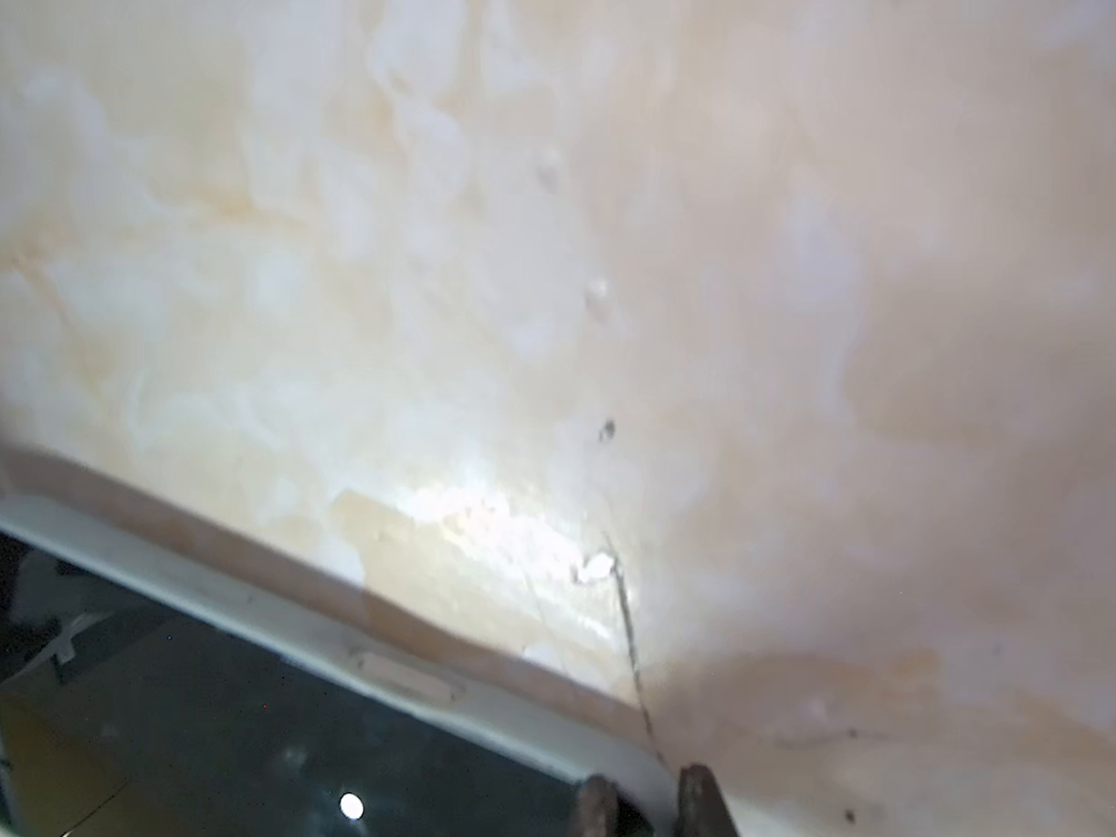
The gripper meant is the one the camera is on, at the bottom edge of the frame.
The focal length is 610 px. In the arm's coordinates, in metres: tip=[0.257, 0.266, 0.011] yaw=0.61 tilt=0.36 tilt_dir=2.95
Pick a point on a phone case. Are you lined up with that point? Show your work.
Phone case: at (401, 668)
Where the gripper would land: (642, 786)
Offset right in the picture: about -0.044 m
Offset up in the picture: about 0.012 m
Picture right, in the arm's axes = (cos(yaw), sin(yaw)) = (cos(0.61), sin(0.61)) = (0.820, 0.573)
Picture up, in the arm's axes = (-sin(yaw), cos(yaw)) = (-0.573, 0.820)
Move = offset right * picture right + offset up * picture up = -0.044 * (0.820, 0.573) + 0.012 * (-0.573, 0.820) = (-0.043, -0.015) m
Target = tip + move = (0.257, 0.266) + (-0.043, -0.015) = (0.214, 0.251) m
Length of the move = sqrt((-0.043)^2 + (-0.015)^2) = 0.046 m
Lined up (within 0.02 m)? 0.046 >= 0.02, so no
